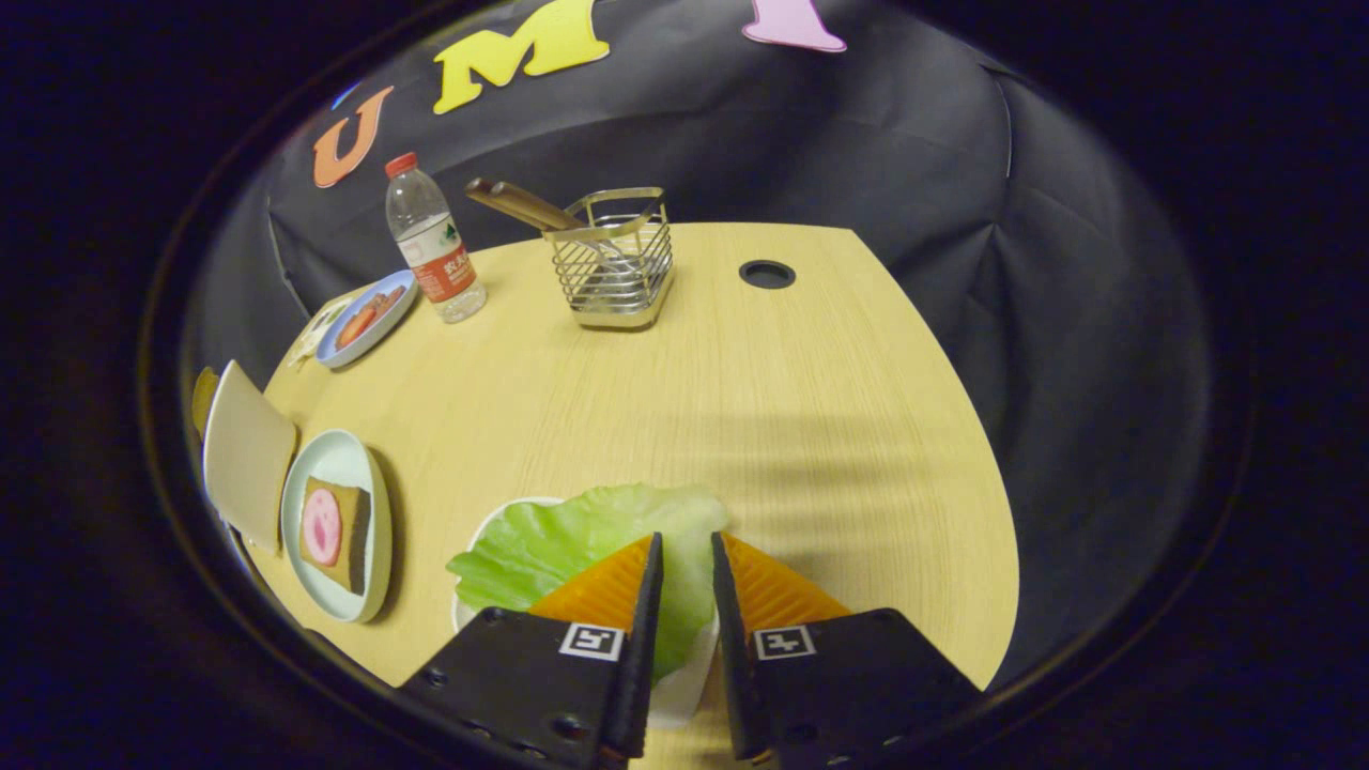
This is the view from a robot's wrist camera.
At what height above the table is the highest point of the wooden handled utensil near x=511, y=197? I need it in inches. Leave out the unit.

6.3

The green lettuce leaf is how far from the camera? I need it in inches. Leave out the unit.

5.4

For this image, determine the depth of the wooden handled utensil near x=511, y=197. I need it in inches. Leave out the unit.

5.6

